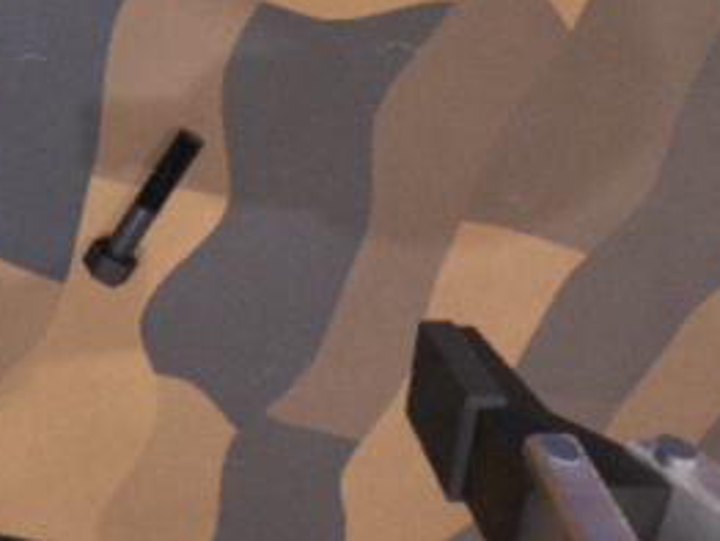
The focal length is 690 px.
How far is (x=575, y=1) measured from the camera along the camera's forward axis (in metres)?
0.241

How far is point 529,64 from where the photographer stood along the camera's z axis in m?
0.247

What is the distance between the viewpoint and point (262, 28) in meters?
0.213

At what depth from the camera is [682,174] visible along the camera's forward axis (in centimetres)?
28.6

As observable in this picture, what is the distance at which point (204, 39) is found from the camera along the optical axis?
20.9 centimetres

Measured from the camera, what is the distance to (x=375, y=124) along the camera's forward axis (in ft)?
0.791

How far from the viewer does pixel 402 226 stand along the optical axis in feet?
0.864

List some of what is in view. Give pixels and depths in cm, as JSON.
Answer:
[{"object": "bolt", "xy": [141, 210], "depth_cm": 21.8}]
